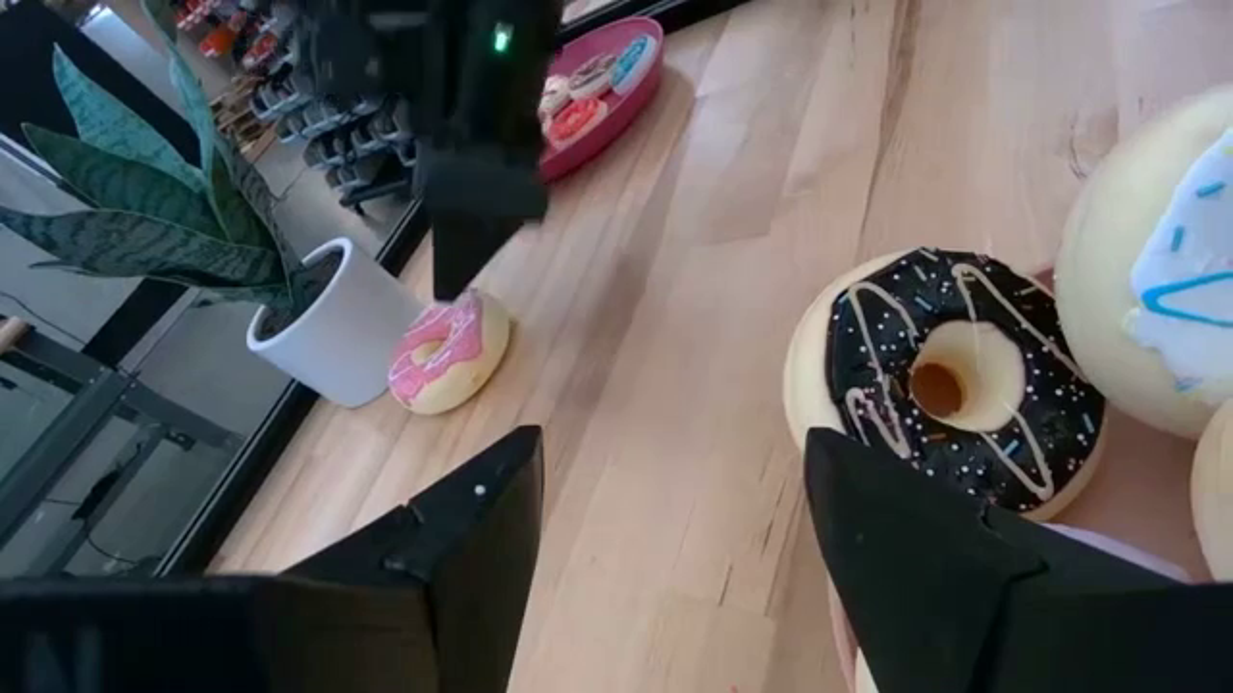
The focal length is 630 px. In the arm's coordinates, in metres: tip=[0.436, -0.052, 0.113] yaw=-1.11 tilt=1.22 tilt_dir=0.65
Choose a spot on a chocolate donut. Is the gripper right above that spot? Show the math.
Chocolate donut: at (956, 376)
Spot straight below the gripper: (849, 680)
Gap right in the image ~ 0.057 m
Gap up in the image ~ 0.054 m
Image right, in the arm's axes = (cos(yaw), sin(yaw)) = (cos(-1.11), sin(-1.11)) = (0.445, -0.896)
Image up, in the arm's axes = (-sin(yaw), cos(yaw)) = (0.896, 0.445)
Move = gap right * image right + gap up * image up = 0.057 * (0.445, -0.896) + 0.054 * (0.896, 0.445) = (0.074, -0.027) m
Target = tip + move = (0.436, -0.052) + (0.074, -0.027) = (0.510, -0.079) m
Length of the move = sqrt(0.074**2 + (-0.027)**2) = 0.079 m
Lined up (within 0.02 m)? 0.079 >= 0.02, so no
